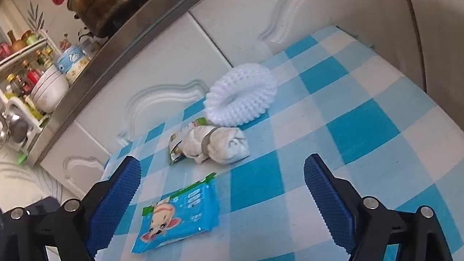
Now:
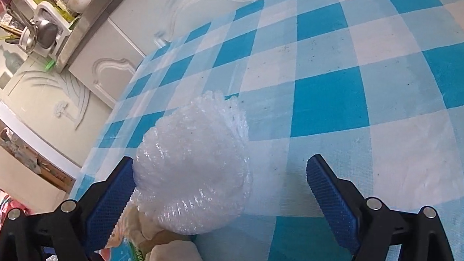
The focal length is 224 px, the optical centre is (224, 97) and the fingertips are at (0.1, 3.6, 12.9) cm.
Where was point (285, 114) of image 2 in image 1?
[225, 196]
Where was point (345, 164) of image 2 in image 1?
[271, 222]
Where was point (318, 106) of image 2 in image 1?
[248, 186]
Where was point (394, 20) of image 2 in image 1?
[305, 102]
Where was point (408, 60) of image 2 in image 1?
[315, 134]
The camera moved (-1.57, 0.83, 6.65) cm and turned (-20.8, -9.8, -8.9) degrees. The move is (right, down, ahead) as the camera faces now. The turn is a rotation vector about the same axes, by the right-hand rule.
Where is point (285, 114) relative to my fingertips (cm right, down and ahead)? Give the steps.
Match in image 1: (225, 196)
Lens distortion: too large to triangulate
Estimated depth ≈ 16.7 cm
Right of the camera ≈ 4.7 cm
Down from the camera ≈ 1.3 cm
Offset = (right, down, depth) - fingertips = (4.7, 1.3, 16.7) - (0.1, 3.6, 12.9) = (4.6, -2.3, 3.8) cm
If I closed now, would that point be between the fingertips? no
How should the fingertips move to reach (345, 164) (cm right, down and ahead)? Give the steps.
Match in image 1: (271, 222)
Lens distortion: too large to triangulate
Estimated depth ≈ 11.3 cm
Right of the camera ≈ 7.1 cm
Down from the camera ≈ 3.9 cm
Offset = (right, down, depth) - fingertips = (7.1, 3.9, 11.3) - (0.1, 3.6, 12.9) = (7.0, 0.3, -1.6) cm
If I closed now, would that point be between the fingertips? no
